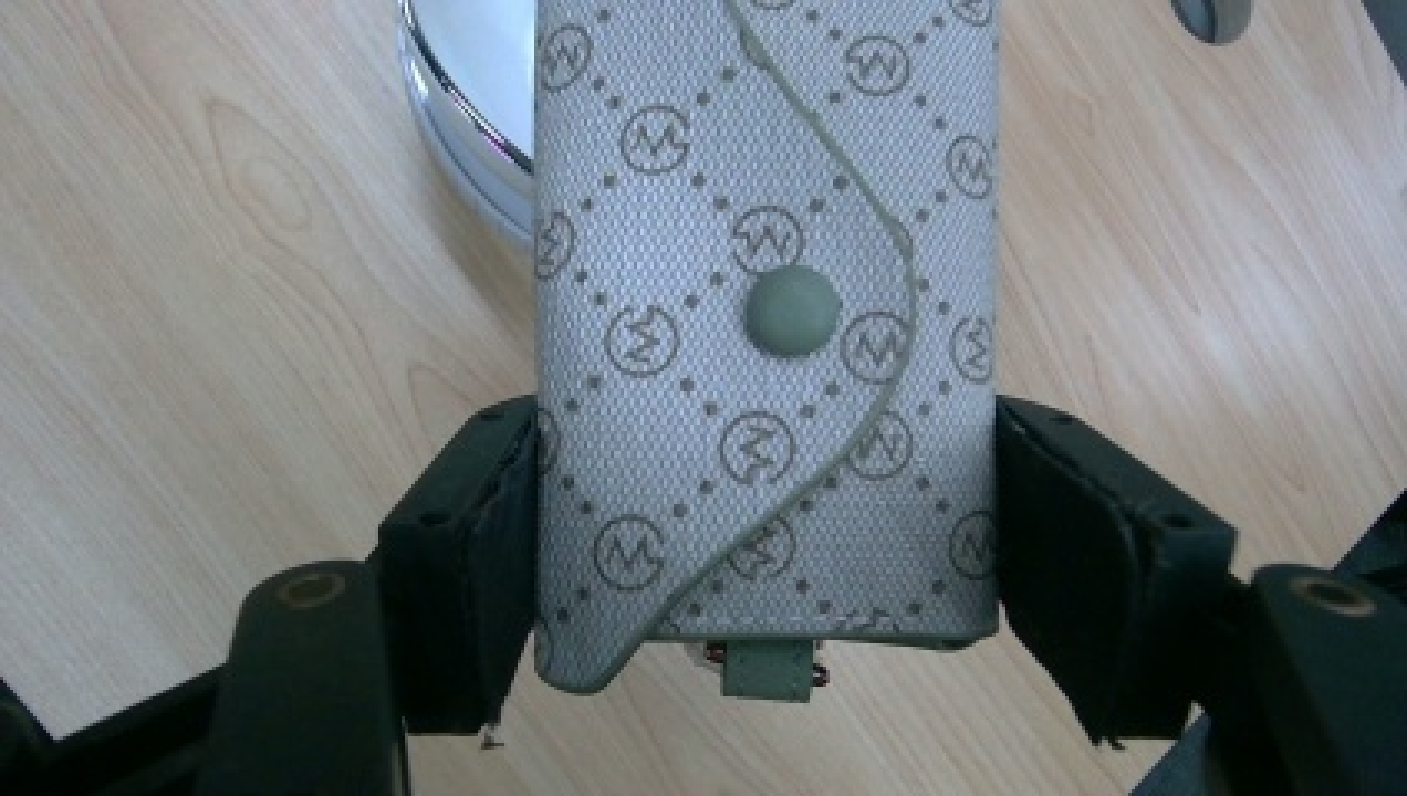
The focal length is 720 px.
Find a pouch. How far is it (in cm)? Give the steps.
Position in the image: (764, 330)
Edges: (542, 346), (990, 346)
Size in the image = 990 − 542 = 448 px
Actual size ≈ 5.4 cm
Depth = focal length × actual size / size in the image = 720 × 5.4 / 448 = 8.7 cm
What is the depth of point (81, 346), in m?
0.20
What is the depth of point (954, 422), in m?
0.09
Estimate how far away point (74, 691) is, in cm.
19.7
